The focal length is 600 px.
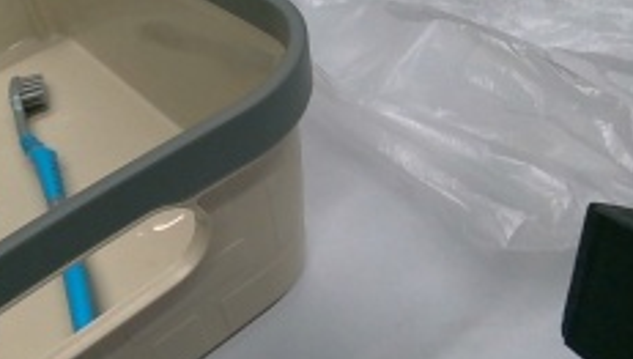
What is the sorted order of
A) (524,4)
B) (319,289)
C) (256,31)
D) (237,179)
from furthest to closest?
(524,4), (319,289), (256,31), (237,179)

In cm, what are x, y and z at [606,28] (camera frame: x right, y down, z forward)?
(12.6, -6.6, 28.6)

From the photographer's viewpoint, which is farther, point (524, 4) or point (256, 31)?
point (524, 4)

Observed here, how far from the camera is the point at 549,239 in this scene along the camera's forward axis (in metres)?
0.193

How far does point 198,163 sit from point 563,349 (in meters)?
0.124

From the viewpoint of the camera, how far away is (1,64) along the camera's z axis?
326 millimetres

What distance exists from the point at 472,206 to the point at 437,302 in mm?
34

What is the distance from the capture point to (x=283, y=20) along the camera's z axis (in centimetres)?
16.1

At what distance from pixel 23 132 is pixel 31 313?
0.322ft

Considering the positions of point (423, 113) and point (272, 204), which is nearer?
point (272, 204)

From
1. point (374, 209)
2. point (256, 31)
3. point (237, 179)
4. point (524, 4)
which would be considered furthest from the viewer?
point (524, 4)

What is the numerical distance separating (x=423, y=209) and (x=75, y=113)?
17.7cm

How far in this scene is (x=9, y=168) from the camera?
0.265 meters

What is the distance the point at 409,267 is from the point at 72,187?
0.485 ft

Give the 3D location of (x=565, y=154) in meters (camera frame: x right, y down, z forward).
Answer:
(0.075, -0.007, 0.193)

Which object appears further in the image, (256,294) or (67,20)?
(67,20)

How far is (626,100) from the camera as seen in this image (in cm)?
18.3

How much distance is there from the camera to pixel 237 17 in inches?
7.27

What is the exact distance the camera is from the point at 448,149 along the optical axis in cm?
21.0

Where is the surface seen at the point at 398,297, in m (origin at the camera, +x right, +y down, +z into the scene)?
(0.026, 0.039, 0.201)

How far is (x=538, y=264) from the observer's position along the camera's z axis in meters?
0.206

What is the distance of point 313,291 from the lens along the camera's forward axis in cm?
20.5
